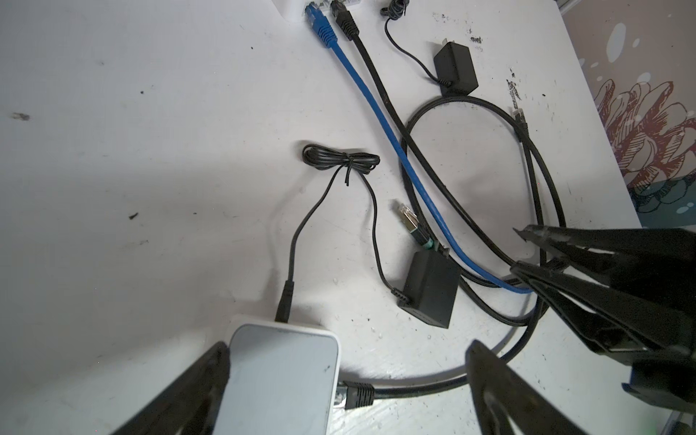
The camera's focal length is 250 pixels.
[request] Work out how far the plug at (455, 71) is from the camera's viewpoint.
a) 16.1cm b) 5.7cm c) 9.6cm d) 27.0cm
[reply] d)
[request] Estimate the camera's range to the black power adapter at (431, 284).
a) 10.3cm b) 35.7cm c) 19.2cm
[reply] c)
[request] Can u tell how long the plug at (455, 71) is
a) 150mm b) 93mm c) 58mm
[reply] c)
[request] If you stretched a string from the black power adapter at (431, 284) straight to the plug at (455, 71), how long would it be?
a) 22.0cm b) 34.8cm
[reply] a)
